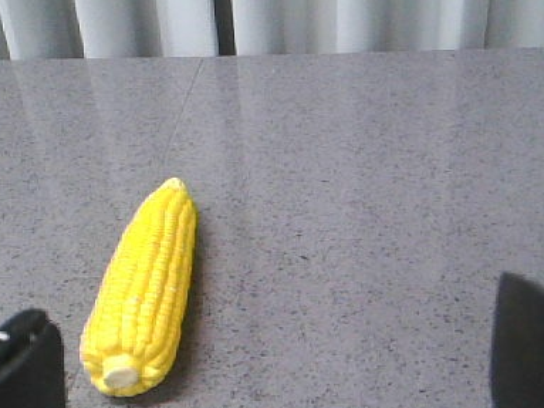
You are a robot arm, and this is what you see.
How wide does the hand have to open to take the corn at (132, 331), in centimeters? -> about 4.8 centimeters
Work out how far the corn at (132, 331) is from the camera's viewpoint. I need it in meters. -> about 0.350 meters
